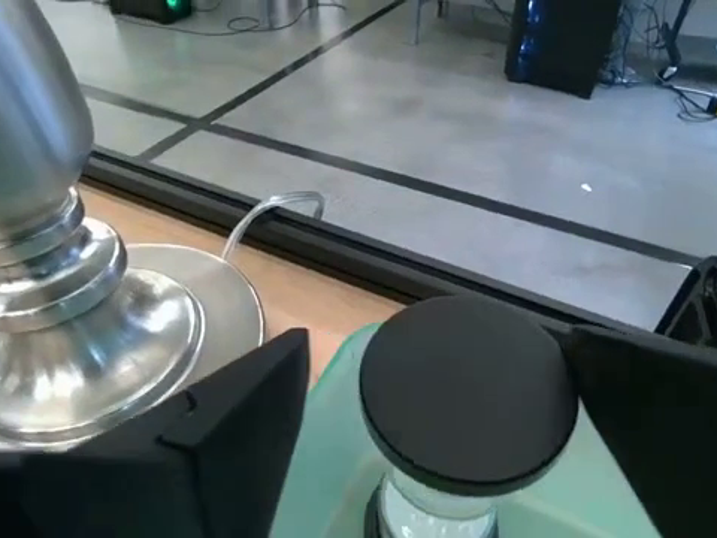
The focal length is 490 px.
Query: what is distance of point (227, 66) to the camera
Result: 2.7 m.
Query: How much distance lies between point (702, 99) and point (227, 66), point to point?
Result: 2.5 m.
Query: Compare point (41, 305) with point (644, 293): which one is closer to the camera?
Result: Point (41, 305).
